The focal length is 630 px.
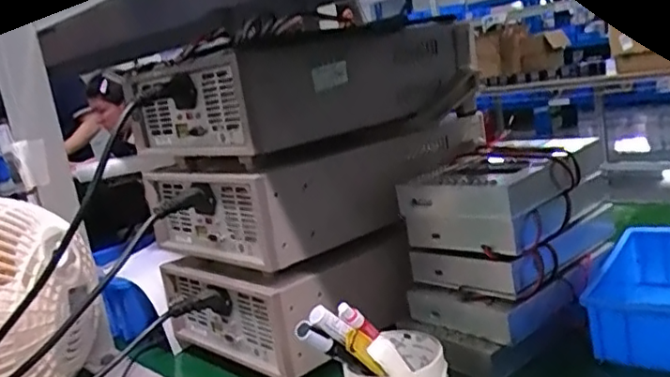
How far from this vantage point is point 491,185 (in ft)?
2.179

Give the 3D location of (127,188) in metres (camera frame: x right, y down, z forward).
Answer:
(-0.271, -0.001, 0.821)

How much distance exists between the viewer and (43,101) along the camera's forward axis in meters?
0.740

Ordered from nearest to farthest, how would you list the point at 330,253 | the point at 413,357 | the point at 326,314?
the point at 326,314 → the point at 413,357 → the point at 330,253

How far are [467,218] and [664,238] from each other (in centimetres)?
22.6

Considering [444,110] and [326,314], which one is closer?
[326,314]

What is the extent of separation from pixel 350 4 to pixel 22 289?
118.0 cm

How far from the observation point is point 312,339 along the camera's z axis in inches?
19.00

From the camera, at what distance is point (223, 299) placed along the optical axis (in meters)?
0.632

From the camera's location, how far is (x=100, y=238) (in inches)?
34.13

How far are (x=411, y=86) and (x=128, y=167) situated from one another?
0.368 m

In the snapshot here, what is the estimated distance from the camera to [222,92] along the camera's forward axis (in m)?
0.573

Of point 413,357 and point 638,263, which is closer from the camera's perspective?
point 413,357

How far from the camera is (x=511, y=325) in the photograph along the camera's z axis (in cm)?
56.1

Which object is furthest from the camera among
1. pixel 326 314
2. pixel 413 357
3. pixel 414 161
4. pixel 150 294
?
pixel 150 294

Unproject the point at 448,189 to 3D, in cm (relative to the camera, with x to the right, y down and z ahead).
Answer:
(11.5, 0.1, 64.2)

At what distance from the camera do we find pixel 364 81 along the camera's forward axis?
63.9cm

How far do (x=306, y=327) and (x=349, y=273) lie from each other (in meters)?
0.170

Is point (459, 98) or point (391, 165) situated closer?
point (391, 165)

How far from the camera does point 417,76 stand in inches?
27.54

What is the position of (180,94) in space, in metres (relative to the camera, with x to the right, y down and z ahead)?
(-0.149, -0.091, 0.608)

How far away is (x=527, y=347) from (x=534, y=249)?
0.092 metres

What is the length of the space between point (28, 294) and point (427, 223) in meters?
0.373
